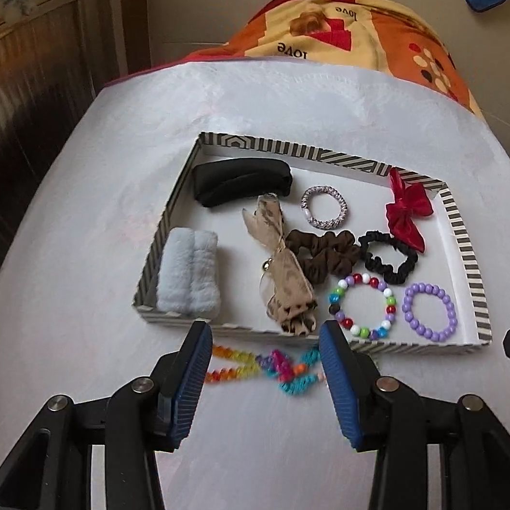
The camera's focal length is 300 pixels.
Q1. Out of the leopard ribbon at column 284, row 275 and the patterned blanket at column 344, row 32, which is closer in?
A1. the leopard ribbon

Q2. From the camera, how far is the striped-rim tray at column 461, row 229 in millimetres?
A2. 303mm

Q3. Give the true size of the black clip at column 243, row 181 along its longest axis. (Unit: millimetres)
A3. 102mm

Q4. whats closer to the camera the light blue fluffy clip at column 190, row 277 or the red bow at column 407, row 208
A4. the light blue fluffy clip

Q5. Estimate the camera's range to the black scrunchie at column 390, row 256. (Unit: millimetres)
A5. 303mm

